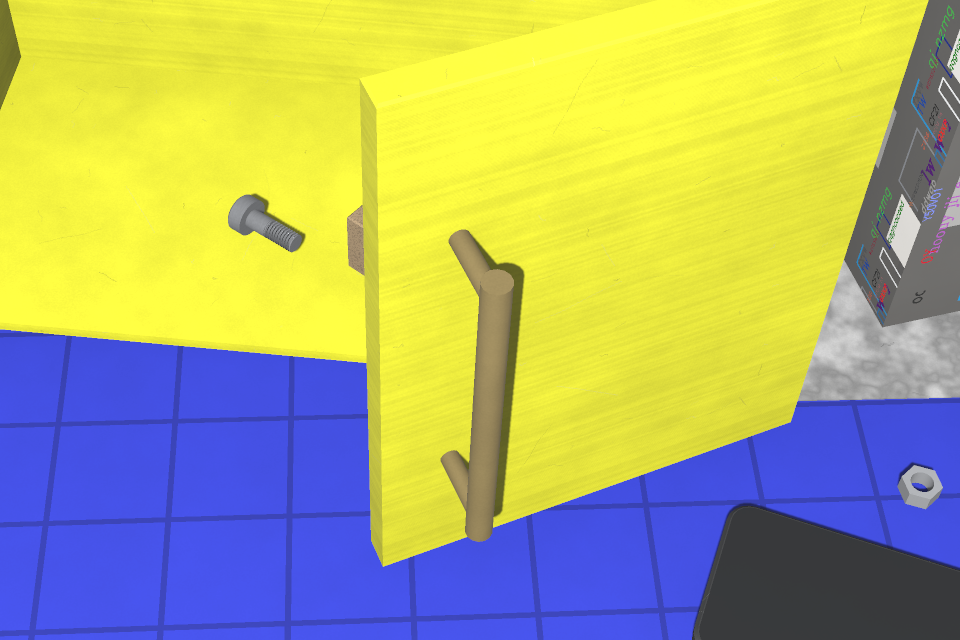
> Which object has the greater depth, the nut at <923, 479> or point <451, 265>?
Looks like the nut at <923, 479>.
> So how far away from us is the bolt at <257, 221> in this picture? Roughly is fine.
I'd estimate 79 centimetres.
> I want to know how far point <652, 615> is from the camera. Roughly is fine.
68 centimetres.
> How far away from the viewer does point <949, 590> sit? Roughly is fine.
About 69 centimetres.
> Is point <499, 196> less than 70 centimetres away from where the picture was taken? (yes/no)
Yes
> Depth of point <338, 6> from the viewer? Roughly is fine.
I'd say 83 centimetres.
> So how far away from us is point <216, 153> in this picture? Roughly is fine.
Somewhere near 83 centimetres.
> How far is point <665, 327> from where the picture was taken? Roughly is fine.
Close to 64 centimetres.
